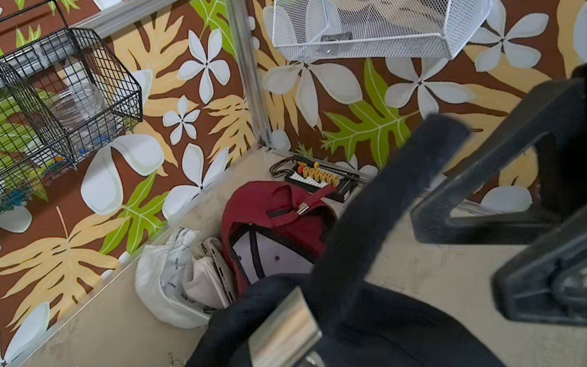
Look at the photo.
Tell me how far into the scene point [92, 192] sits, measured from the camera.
I'd estimate 604 mm.
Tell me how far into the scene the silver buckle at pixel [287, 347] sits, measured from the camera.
I'd estimate 83 mm.
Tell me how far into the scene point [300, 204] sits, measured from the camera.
I'd estimate 580 mm.
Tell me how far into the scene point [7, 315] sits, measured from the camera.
I'd estimate 525 mm.
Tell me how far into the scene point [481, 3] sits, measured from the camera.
I'd estimate 504 mm.
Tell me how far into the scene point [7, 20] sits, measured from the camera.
I'd estimate 441 mm.
